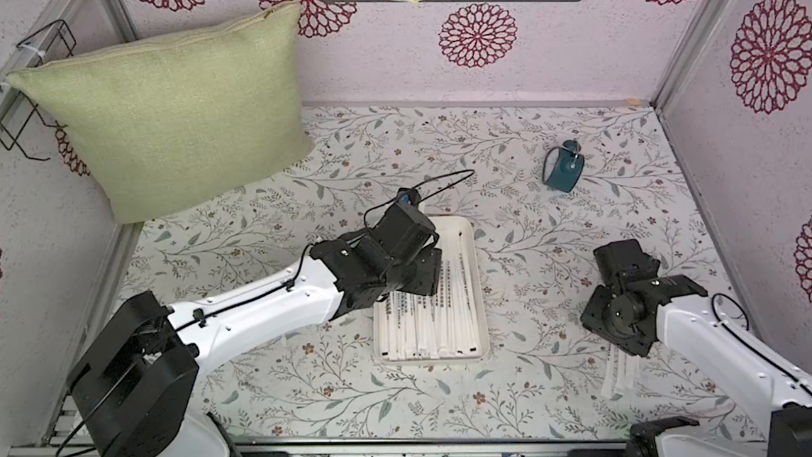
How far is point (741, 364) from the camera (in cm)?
50.4
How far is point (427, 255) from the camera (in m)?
0.75
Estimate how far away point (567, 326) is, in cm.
90.5
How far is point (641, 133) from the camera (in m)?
1.19
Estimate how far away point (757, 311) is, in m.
0.97
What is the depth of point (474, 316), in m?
0.90
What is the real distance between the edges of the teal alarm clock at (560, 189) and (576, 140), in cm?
10.3
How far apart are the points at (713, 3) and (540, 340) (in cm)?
74.5
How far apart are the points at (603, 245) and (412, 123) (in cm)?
56.9
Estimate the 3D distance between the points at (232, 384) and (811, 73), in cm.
105.9
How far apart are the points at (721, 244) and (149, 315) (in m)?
1.06
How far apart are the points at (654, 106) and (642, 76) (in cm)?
8.3
